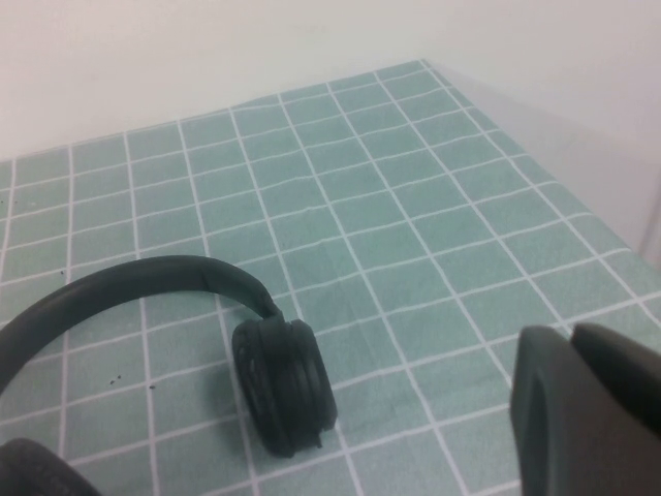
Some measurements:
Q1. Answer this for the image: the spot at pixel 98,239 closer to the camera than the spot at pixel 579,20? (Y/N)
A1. Y

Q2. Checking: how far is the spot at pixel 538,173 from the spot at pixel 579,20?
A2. 0.245 m

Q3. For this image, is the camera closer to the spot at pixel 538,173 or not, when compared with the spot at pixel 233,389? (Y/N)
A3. N

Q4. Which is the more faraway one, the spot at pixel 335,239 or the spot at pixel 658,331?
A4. The spot at pixel 335,239

